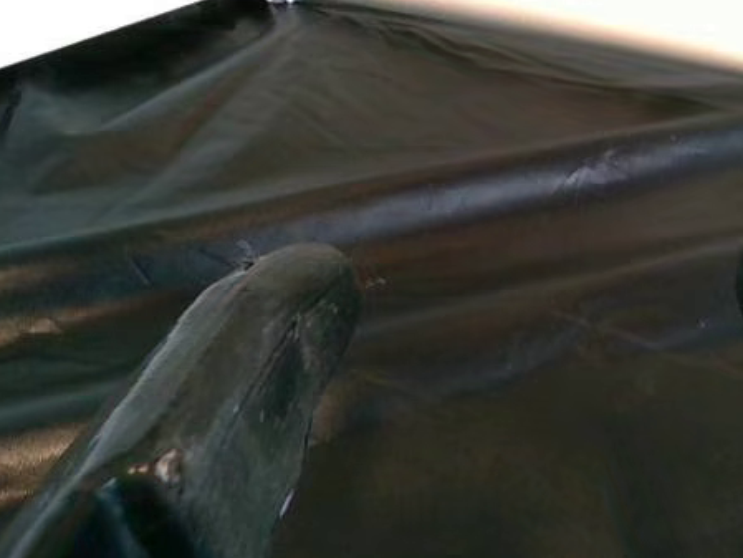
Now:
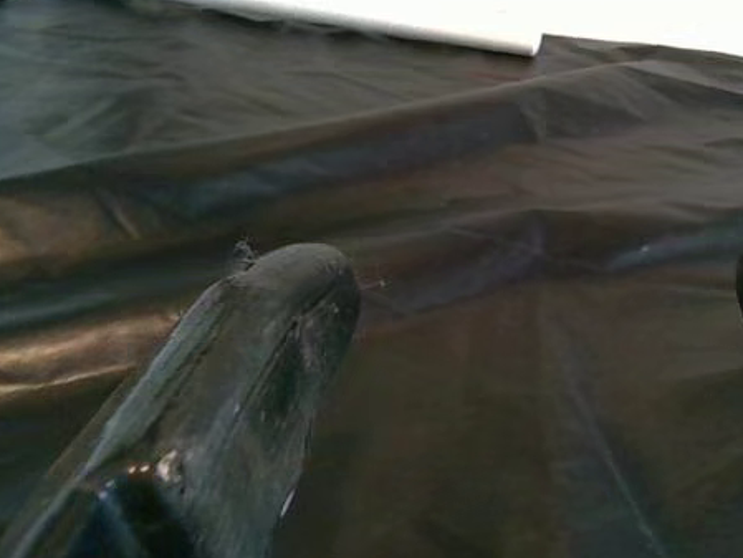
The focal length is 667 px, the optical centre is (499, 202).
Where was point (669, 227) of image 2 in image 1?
out of view
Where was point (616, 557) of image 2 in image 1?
out of view
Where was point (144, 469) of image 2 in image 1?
on the gripper
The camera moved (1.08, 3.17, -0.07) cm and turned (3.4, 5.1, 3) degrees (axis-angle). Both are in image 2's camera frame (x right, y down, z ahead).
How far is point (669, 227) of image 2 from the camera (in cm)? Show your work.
Match in image 1: out of view, so can't triangulate
Depth ≈ 26.9 cm
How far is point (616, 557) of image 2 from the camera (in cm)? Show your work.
Match in image 1: out of view, so can't triangulate
Depth ≈ 14.8 cm
